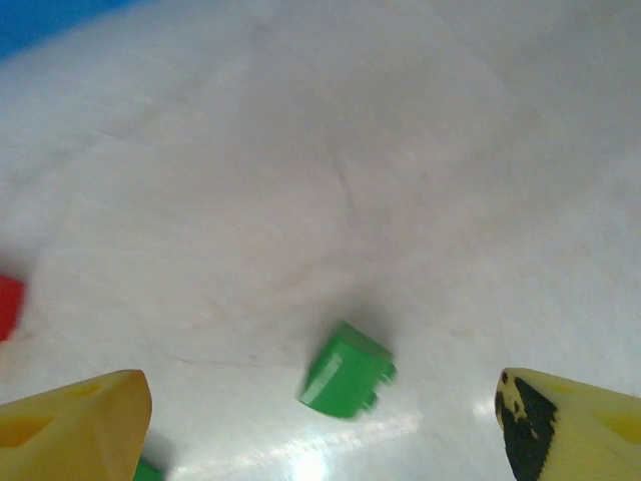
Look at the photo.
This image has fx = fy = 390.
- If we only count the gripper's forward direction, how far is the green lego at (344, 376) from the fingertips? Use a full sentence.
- The green lego at (344, 376) lies ahead of the gripper tips, along the gripper axis, by 5.5 cm.
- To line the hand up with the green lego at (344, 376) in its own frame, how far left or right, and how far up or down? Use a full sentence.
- In gripper coordinates, pointing the fingers straight at the green lego at (344, 376) calls for a shift of 1.0 cm right and 5.0 cm down.
